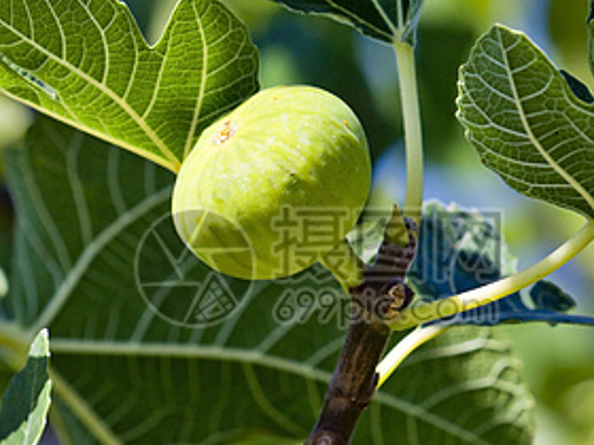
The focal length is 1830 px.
The estimated depth of the brown woody stem at 355,367 from the camera is 382 millimetres.
The estimated depth of the surface at 493,96 from the camera is 378 millimetres.
The estimated depth of the surface at 300,111 from the camera is 366 millimetres.
The estimated depth of the unripe fig fruit at 274,183 from the camera is 357 millimetres.
The estimated depth of the surface at 202,429 from the camera is 496 millimetres.
The estimated depth of the large green leaf at 223,340 from the camera is 493 millimetres.
In the real scene, the large green leaf at 223,340 and the unripe fig fruit at 274,183 are separated by 142 millimetres, point to point.
Measured in 3D, the distance from the brown woody stem at 355,367 to the surface at 300,111 is 56 millimetres.
